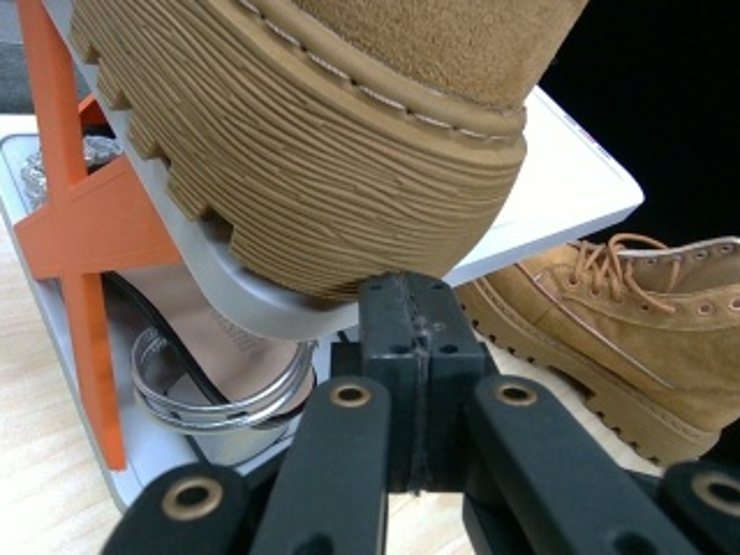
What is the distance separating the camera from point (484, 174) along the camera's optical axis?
104 millimetres

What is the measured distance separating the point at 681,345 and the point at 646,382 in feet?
0.143

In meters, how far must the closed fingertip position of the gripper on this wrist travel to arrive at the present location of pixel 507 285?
0.289

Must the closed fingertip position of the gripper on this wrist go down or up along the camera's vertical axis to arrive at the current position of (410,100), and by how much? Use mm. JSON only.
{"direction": "up", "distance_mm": 40}

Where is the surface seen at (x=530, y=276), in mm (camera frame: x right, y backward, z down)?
(121, -381, -1)

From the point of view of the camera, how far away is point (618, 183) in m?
0.258

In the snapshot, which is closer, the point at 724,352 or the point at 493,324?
the point at 724,352

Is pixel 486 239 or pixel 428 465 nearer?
pixel 428 465

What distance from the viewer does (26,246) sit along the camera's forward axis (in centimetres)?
24.7

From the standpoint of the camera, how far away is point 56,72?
0.534 ft

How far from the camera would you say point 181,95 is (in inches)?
3.75

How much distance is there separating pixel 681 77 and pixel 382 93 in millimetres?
958

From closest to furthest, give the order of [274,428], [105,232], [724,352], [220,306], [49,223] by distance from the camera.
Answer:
[220,306] < [105,232] < [49,223] < [274,428] < [724,352]

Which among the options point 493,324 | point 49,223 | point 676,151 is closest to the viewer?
point 49,223

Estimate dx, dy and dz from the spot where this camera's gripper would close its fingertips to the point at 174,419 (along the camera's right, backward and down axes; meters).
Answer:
(-0.077, -0.064, 0.043)

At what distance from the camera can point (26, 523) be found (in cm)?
20.0

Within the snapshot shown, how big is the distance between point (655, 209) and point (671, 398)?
629 millimetres

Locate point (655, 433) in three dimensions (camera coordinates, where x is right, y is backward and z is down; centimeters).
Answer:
(22.3, -39.4, 12.2)

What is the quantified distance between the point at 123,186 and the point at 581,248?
0.353 m

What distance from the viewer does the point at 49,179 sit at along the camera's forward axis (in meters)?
0.188

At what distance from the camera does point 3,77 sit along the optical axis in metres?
1.189

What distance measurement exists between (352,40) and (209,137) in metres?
0.032

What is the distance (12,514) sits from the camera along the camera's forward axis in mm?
200

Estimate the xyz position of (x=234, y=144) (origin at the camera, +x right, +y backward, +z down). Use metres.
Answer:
(-0.025, -0.093, -0.025)

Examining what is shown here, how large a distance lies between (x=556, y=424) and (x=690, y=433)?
0.402m

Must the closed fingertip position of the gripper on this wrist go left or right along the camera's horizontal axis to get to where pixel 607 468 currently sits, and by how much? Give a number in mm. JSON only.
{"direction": "right", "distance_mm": 19}
